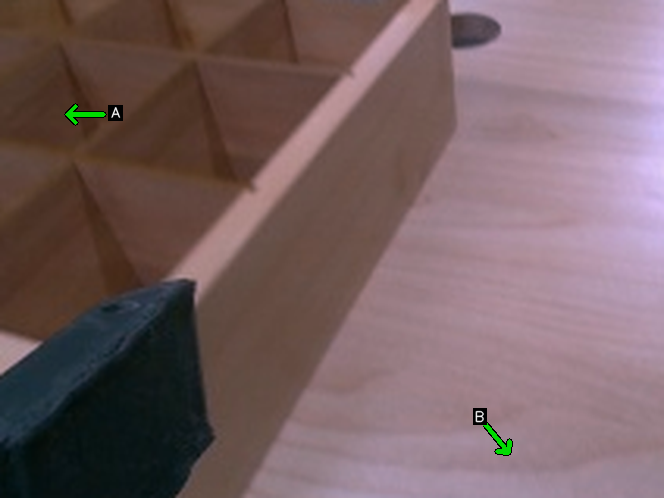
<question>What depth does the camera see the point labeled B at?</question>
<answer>approx. 21.4 centimeters</answer>
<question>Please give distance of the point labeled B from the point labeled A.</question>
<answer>approx. 23.9 centimeters</answer>
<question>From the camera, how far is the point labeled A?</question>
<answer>approx. 32.5 centimeters</answer>
